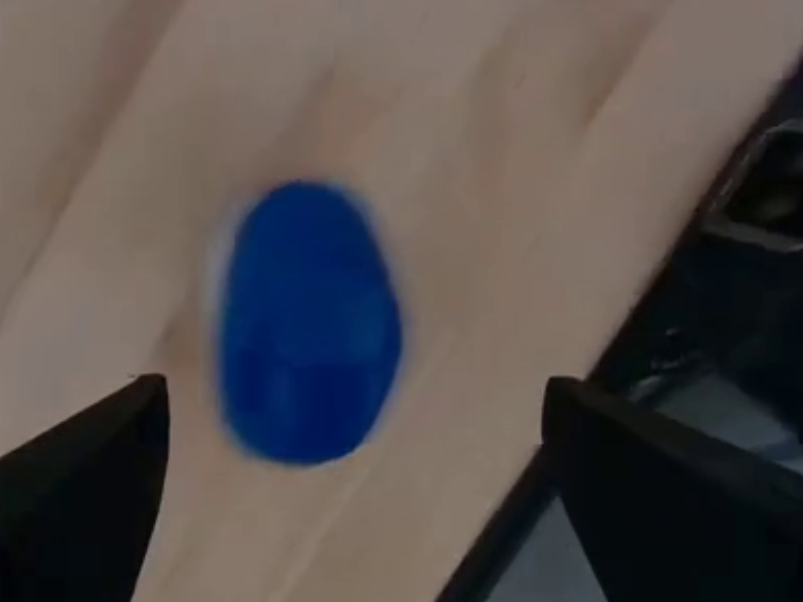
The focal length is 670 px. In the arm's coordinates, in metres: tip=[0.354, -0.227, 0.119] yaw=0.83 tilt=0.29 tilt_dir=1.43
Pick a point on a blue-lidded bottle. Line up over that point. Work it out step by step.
Blue-lidded bottle: at (306, 320)
Going straight down, the gripper lands at: (322, 360)
Gap right in the image ≈ -0.002 m
Gap up in the image ≈ 0.009 m
Image right, in the arm's axes = (cos(yaw), sin(yaw)) = (cos(0.83), sin(0.83)) = (0.675, 0.738)
Image up, in the arm's axes = (-sin(yaw), cos(yaw)) = (-0.738, 0.675)
Move = gap right × image right + gap up × image up = -0.002 × (0.675, 0.738) + 0.009 × (-0.738, 0.675) = (-0.008, 0.005) m
Goal = tip + move = (0.354, -0.227) + (-0.008, 0.005) = (0.346, -0.222) m
Length of the move = √((-0.008)² + 0.005²) = 0.009 m
Lined up to begin with (within 0.02 m)? 0.009 < 0.02, so yes
